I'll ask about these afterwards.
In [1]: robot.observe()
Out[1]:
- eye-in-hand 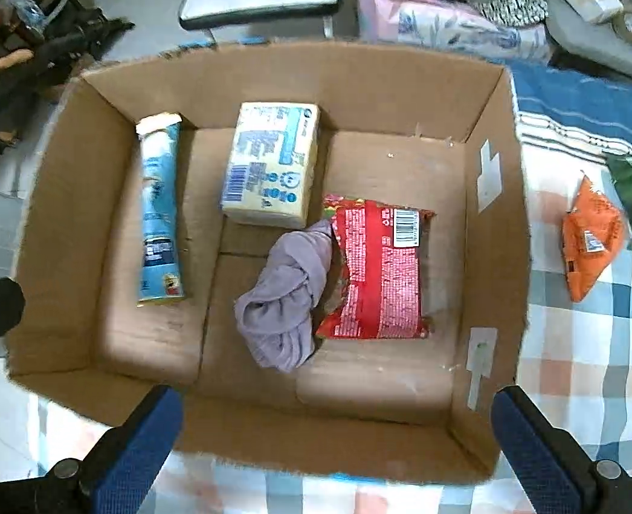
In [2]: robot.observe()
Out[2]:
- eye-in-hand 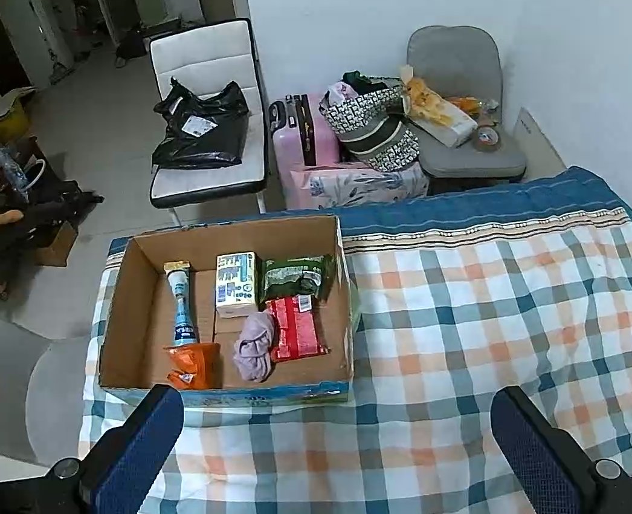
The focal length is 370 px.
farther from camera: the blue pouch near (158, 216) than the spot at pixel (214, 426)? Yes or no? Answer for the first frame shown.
Yes
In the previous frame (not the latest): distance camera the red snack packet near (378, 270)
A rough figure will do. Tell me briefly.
Looks like 25 centimetres.
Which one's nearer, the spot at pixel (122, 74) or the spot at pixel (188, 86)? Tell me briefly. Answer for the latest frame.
The nearer one is the spot at pixel (188, 86).
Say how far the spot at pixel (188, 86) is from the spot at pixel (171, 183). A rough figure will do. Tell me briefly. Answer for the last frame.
Around 40 centimetres.
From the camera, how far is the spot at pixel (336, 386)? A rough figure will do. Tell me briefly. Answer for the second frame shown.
I'd say 40 centimetres.
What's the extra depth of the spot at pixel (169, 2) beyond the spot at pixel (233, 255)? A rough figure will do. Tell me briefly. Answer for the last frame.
Approximately 246 centimetres.
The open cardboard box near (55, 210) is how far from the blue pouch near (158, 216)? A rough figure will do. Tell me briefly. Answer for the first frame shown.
Roughly 9 centimetres in a straight line.
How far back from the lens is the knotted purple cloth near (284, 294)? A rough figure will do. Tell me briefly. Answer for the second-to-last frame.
It's about 24 centimetres away.
